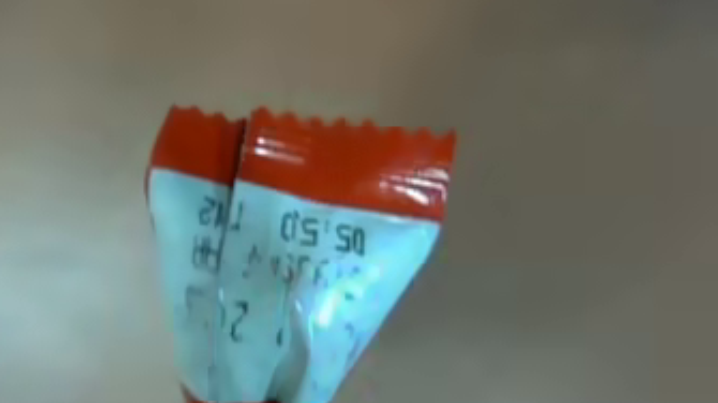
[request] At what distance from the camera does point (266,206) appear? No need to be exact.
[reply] approx. 8 cm
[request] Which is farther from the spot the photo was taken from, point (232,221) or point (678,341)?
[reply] point (678,341)
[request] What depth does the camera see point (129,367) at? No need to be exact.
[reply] approx. 22 cm
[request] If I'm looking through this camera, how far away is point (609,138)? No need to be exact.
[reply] approx. 20 cm
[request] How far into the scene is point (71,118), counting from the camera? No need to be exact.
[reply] approx. 19 cm
